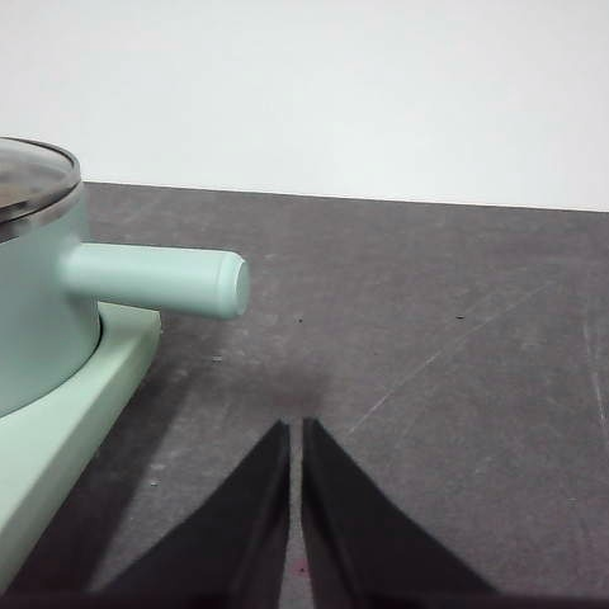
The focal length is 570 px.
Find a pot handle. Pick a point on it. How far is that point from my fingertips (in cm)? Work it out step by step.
Where the fingertips would meet: at (297, 440), depth ~ 12.3 cm
Pot handle: at (199, 282), depth ~ 24.9 cm
Ahead = object depth - fingertip depth = 24.9 - 12.3 = 12.6 cm
Right of the fingertips ~ -4.2 cm
Down from the fingertips ~ -3.9 cm
Total distance = sqrt(ahead**2 + right**2 + down**2) = sqrt(12.6**2 + (-4.2)**2 + (-3.9)**2) = 13.8 cm
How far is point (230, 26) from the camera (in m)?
0.65
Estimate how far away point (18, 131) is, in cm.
74.0
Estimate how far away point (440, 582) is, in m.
0.07
